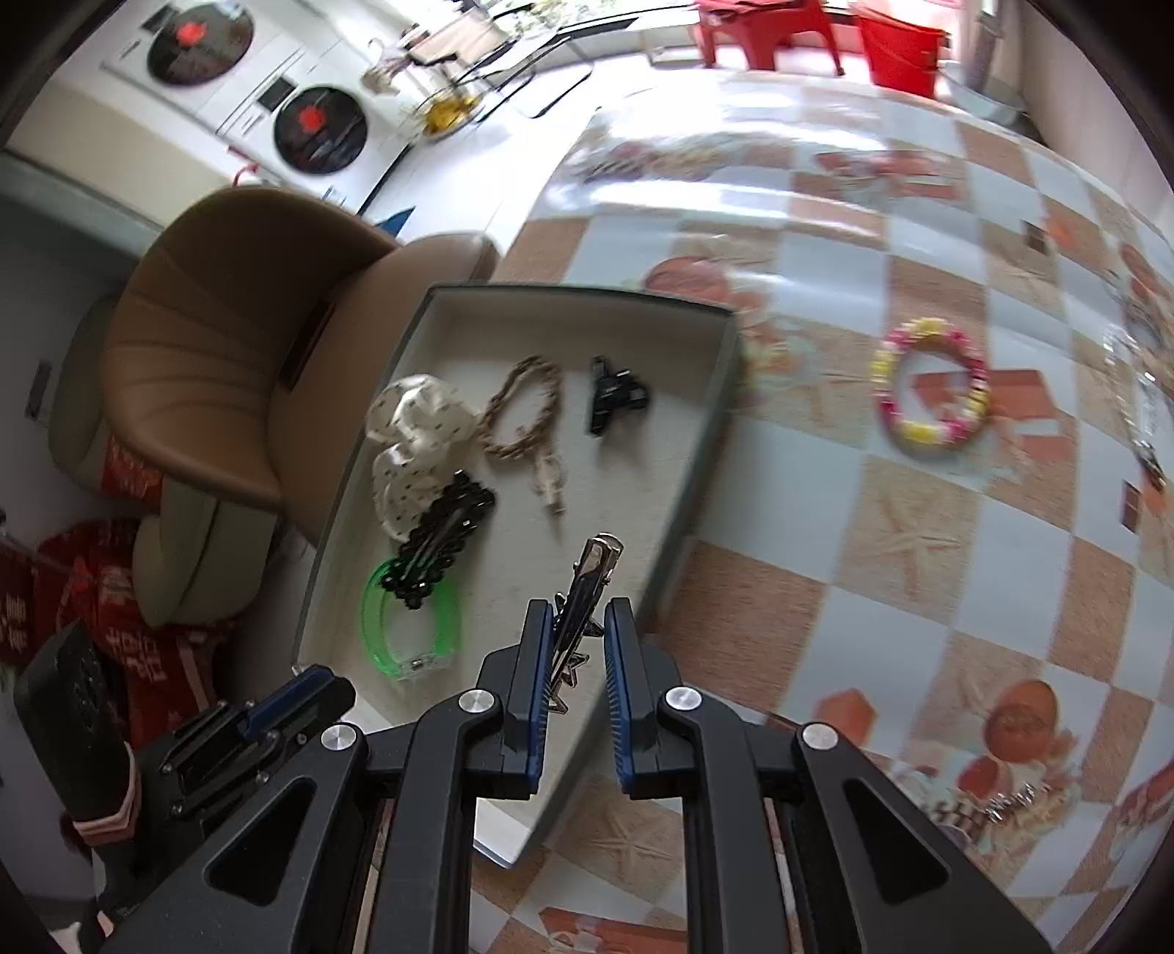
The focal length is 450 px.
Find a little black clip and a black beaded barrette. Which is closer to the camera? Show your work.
Little black clip: at (616, 392), depth ≈ 21.5 cm
Black beaded barrette: at (444, 539), depth ≈ 23.8 cm
Compare the depths: 21.5 < 23.8
Closer to the camera: little black clip
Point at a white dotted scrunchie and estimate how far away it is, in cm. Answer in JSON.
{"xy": [417, 439], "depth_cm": 22.0}
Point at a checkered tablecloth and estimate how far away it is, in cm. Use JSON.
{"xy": [916, 557], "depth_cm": 15.8}
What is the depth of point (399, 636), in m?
0.264
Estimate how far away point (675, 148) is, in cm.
25.9
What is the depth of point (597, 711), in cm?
17.7
